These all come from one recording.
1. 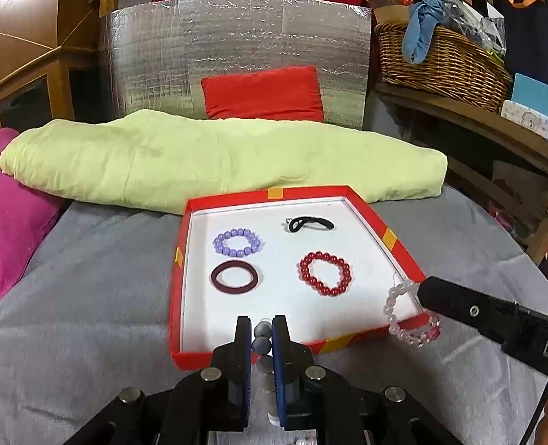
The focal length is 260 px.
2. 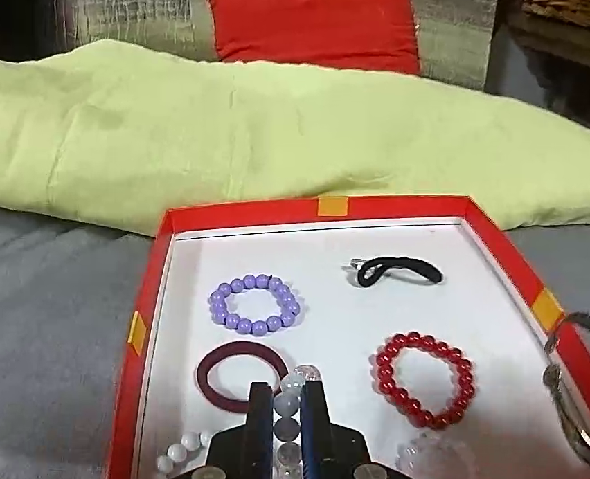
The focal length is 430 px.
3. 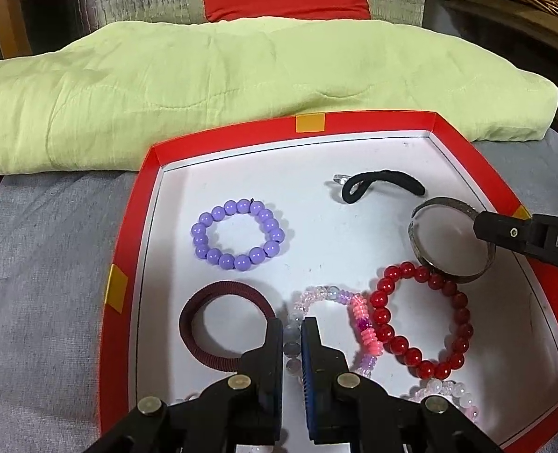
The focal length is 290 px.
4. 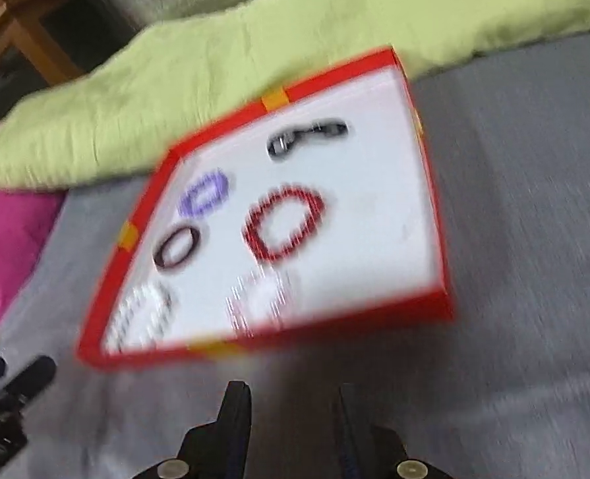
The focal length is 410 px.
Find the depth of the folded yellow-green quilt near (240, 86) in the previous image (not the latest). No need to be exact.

~22 centimetres

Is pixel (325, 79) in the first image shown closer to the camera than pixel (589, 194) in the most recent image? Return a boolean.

false

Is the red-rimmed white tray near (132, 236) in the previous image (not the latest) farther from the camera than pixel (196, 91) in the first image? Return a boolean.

false

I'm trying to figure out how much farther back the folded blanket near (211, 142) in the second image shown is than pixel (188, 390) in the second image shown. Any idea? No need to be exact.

~12 centimetres

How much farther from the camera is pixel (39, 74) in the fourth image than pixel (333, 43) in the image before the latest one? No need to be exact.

57 centimetres

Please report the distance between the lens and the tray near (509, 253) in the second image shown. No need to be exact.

~30 centimetres

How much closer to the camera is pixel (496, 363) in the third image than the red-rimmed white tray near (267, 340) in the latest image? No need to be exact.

9 centimetres

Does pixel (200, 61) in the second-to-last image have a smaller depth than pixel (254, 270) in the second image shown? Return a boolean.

true

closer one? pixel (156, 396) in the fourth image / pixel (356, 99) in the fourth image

pixel (156, 396) in the fourth image

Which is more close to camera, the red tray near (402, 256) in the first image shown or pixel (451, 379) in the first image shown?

pixel (451, 379) in the first image shown

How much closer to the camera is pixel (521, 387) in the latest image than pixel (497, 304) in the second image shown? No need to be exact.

15 centimetres

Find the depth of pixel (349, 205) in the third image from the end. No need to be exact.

~35 centimetres

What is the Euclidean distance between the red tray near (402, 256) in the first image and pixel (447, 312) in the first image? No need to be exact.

~19 centimetres

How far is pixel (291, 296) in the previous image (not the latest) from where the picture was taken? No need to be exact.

~15 centimetres

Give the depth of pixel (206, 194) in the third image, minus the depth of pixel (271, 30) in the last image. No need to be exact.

-19 centimetres

